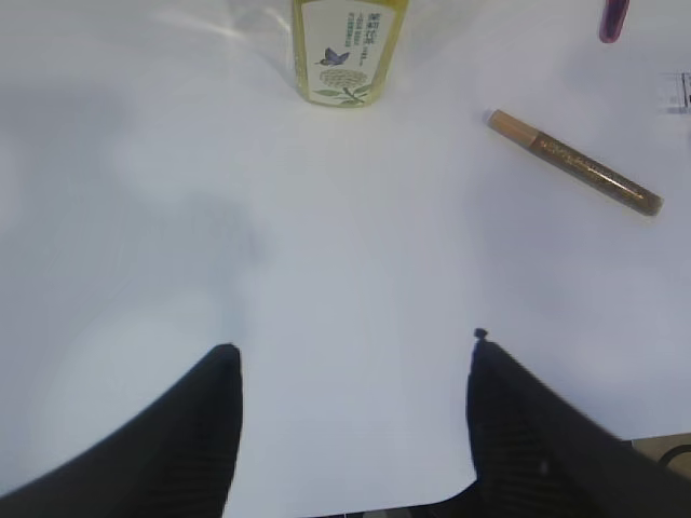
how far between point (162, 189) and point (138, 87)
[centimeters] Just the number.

7.2

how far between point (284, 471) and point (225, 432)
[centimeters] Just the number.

25.4

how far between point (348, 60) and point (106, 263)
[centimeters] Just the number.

19.9

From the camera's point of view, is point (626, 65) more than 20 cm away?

Yes.

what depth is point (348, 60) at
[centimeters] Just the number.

29.8

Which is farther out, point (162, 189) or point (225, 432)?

point (162, 189)

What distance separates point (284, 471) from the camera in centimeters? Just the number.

33.4

